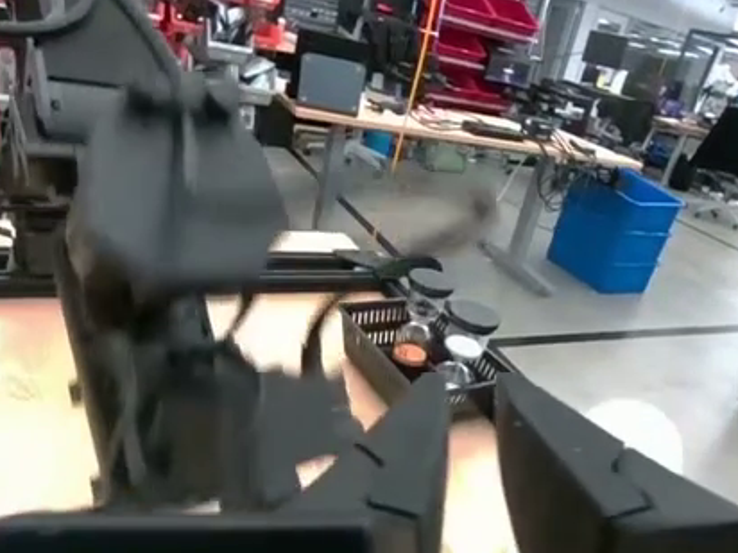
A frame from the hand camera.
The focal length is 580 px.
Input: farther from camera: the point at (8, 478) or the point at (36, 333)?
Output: point at (36, 333)
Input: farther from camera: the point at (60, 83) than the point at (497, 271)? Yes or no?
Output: no
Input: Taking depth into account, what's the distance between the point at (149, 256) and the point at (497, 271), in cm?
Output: 307.0
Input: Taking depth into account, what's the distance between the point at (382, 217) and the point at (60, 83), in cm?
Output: 311.7
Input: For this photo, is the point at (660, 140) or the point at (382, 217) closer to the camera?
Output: point at (382, 217)
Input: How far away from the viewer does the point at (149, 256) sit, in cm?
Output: 17.9
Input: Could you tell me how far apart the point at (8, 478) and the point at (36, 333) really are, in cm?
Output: 17.4
